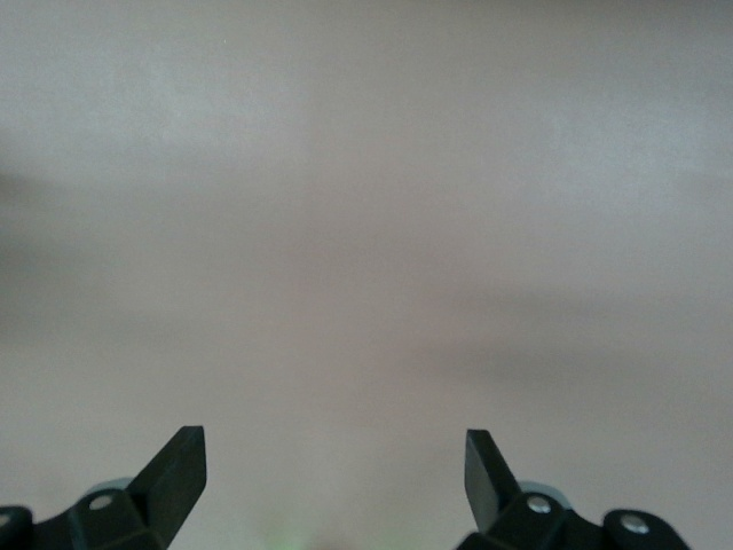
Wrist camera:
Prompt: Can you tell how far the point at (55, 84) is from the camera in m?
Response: 0.520

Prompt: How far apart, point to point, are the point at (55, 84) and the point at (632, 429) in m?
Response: 0.878

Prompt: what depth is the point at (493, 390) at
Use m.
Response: 0.613

